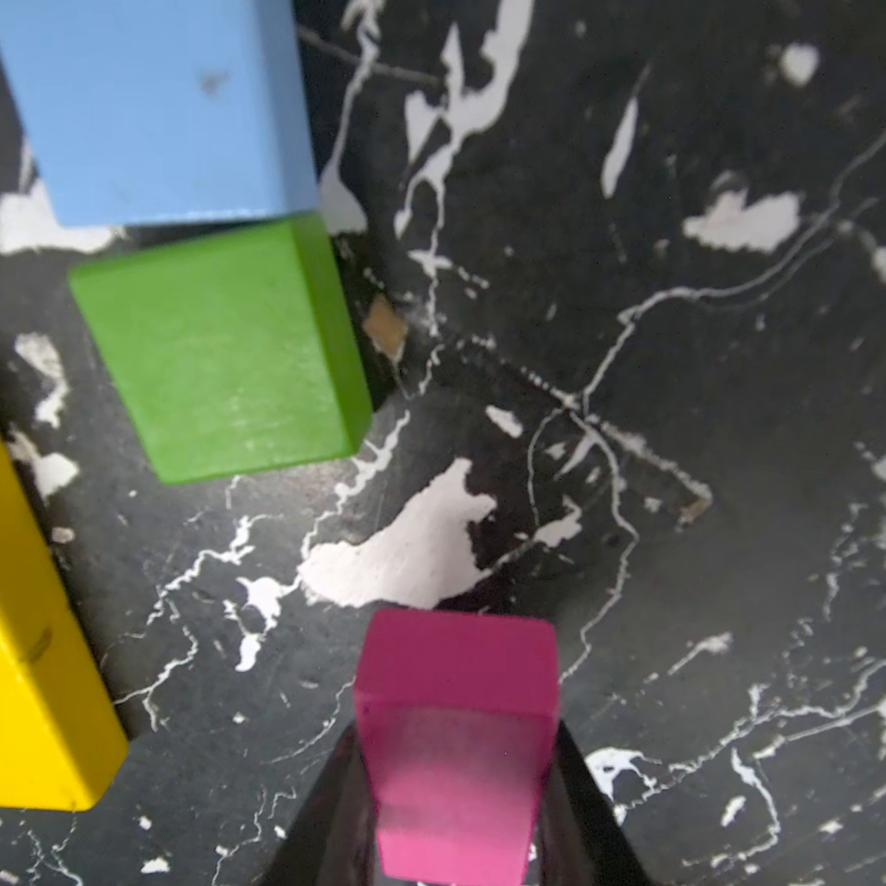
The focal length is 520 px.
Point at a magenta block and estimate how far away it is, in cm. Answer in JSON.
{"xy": [459, 676], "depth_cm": 7.3}
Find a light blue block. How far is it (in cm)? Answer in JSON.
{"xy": [157, 77], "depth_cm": 5.5}
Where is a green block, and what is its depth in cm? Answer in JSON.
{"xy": [218, 318], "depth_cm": 6.6}
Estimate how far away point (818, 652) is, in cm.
10.3
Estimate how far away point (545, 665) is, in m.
0.07
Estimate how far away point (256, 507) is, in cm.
9.5
